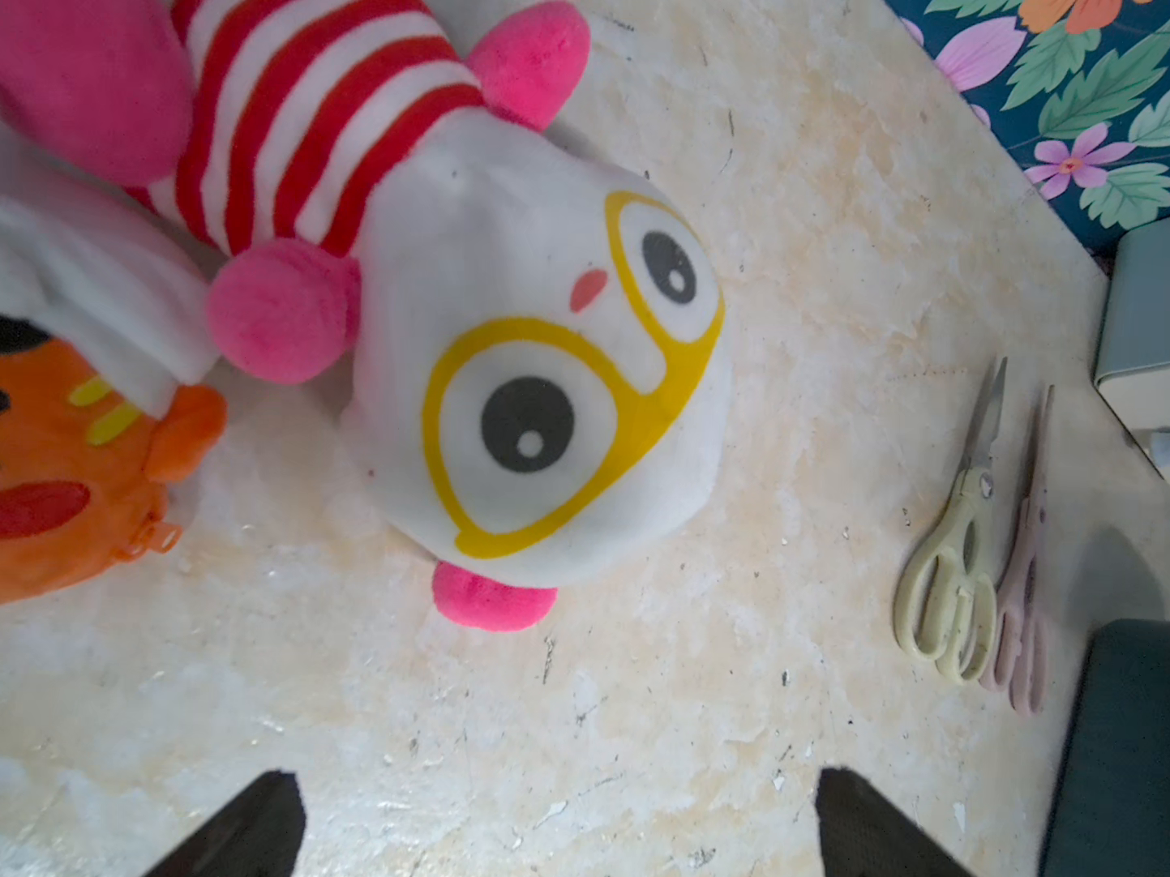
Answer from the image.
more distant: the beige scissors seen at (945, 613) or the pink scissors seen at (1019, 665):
The pink scissors
